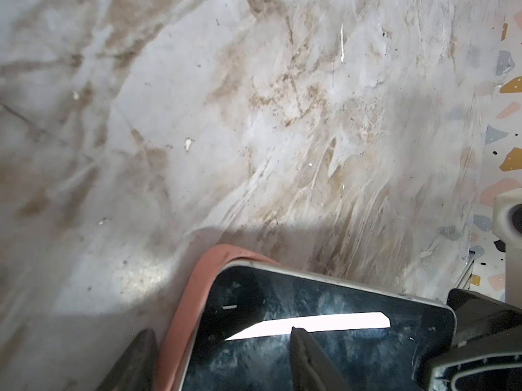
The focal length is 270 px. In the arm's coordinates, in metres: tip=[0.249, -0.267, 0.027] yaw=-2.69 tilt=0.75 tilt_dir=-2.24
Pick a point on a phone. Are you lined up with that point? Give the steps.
Phone: at (376, 331)
Going straight down, the gripper lands at: (219, 346)
Gap right in the image ≈ 0.080 m
Gap up in the image ≈ -0.019 m (as if seen from straight overhead; perspective puts the point's pixel above the landing spot)
Image right, in the arm's axes = (cos(yaw), sin(yaw)) = (cos(-2.69), sin(-2.69)) = (-0.900, -0.436)
Image up, in the arm's axes = (-sin(yaw), cos(yaw)) = (0.436, -0.900)
Move = gap right * image right + gap up * image up = 0.080 * (-0.900, -0.436) + (-0.019) * (0.436, -0.900) = (-0.080, -0.018) m
Target = tip + move = (0.249, -0.267) + (-0.080, -0.018) = (0.169, -0.285) m
Length of the move = sqrt((-0.080)^2 + (-0.018)^2) = 0.082 m
Lined up (within 0.02 m)? 0.082 >= 0.02, so no
